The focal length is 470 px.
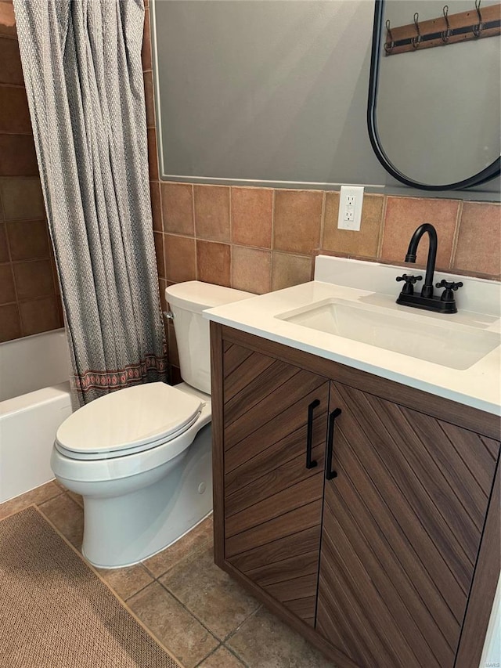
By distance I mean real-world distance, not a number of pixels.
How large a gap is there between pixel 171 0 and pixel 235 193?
2.39ft

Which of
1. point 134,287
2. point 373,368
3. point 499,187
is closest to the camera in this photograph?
point 373,368

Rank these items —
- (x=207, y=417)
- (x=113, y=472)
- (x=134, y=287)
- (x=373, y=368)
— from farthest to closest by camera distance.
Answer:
1. (x=134, y=287)
2. (x=207, y=417)
3. (x=113, y=472)
4. (x=373, y=368)

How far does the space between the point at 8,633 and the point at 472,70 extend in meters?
1.91

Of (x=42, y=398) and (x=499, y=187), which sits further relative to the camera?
(x=42, y=398)

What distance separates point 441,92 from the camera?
3.87ft

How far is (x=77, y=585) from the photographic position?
1.48 meters

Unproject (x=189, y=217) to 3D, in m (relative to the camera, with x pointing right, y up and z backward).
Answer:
(-0.24, 0.47, -1.89)

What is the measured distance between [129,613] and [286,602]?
48cm

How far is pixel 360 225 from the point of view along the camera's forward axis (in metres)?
1.40

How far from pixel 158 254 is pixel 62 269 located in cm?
47

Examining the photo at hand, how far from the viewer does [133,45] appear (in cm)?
176

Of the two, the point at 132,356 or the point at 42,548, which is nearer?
the point at 42,548

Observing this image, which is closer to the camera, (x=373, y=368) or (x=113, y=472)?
(x=373, y=368)

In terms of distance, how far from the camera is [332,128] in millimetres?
1394

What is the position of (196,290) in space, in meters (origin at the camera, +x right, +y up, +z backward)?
(-0.21, 0.17, -1.78)

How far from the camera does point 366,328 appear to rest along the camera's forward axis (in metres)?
1.31

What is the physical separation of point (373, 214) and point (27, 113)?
5.69 ft

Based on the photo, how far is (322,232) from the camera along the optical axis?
1491 millimetres

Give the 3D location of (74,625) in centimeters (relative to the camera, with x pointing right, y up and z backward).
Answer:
(-50, -84, -135)

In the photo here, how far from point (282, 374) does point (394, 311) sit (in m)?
0.38

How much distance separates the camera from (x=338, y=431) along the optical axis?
39.6 inches

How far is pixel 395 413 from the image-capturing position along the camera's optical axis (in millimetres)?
895
